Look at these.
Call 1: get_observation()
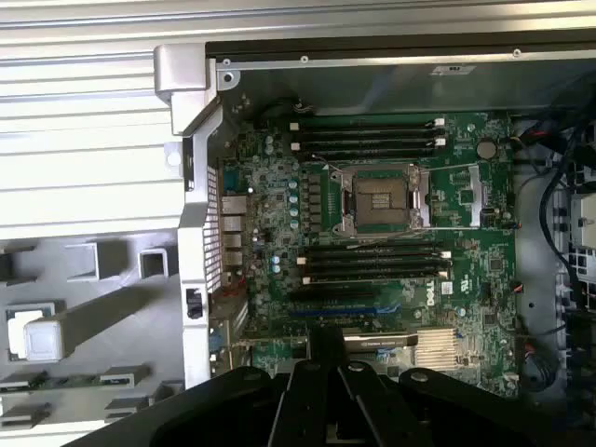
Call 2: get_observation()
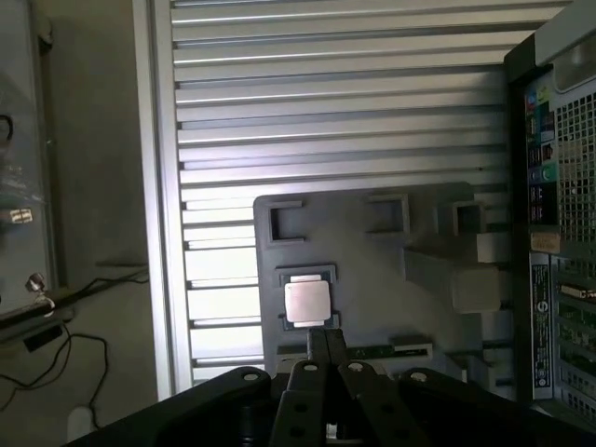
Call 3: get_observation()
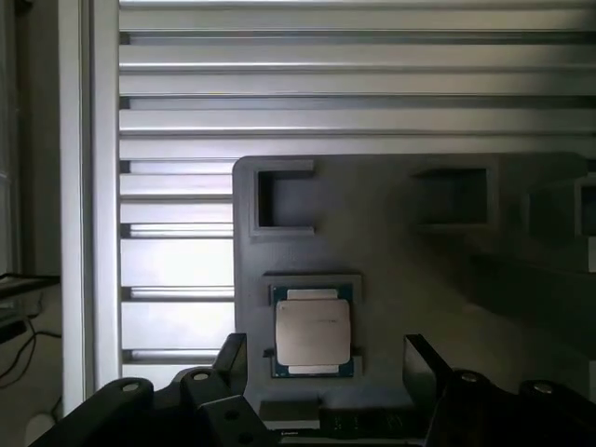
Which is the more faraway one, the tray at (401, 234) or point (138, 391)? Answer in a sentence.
From the camera's viewpoint, the farther of the tray at (401, 234) and point (138, 391) is the tray at (401, 234).

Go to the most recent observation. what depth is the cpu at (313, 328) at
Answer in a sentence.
The camera sees the cpu at (313, 328) at a depth of 20.5 cm.

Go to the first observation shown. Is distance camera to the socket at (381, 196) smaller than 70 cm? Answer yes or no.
Yes

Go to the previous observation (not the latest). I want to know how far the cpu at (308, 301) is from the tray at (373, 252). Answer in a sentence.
The vector from the cpu at (308, 301) to the tray at (373, 252) has a length of 7.9 cm.

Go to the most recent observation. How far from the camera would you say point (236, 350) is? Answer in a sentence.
The picture puts point (236, 350) at a depth of 12.3 cm.

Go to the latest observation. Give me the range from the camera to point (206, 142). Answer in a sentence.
Point (206, 142) appears at a camera distance of 22.5 cm.

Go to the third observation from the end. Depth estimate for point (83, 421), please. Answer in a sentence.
In camera coordinates, point (83, 421) has a depth of 40.0 cm.

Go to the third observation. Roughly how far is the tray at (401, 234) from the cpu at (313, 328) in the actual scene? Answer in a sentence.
The distance from the tray at (401, 234) to the cpu at (313, 328) is 7.6 cm.

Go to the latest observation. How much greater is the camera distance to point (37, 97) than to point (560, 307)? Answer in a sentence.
The depth gap between point (560, 307) and the farther point (37, 97) is 90.6 cm.

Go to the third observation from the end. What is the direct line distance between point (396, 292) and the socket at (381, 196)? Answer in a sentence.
Going straight from point (396, 292) to the socket at (381, 196) covers 10.2 cm.

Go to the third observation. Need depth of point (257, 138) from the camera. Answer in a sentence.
The range from the camera to point (257, 138) is 22.5 cm.

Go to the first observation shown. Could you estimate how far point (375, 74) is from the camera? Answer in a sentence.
The camera is separated from point (375, 74) by 25.6 cm.

